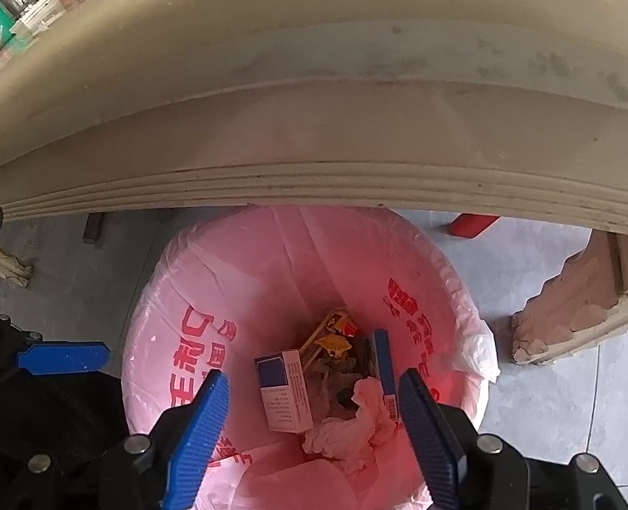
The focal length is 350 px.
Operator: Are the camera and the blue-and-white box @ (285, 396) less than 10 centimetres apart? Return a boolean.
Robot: False
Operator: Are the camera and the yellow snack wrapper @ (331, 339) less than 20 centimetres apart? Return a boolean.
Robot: False
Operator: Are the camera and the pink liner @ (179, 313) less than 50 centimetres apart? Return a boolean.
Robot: True
